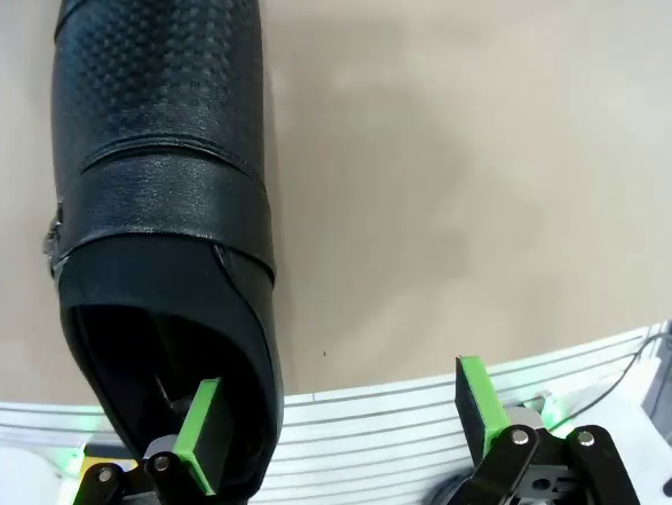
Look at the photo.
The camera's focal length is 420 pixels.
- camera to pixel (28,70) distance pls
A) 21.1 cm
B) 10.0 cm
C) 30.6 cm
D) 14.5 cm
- D
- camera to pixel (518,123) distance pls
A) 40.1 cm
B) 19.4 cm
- B
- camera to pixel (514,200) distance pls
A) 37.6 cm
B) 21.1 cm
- B
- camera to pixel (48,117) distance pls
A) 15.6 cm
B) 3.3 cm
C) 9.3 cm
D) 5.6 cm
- A
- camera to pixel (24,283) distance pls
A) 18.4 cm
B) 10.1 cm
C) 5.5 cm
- A
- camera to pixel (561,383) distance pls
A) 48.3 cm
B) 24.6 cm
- A
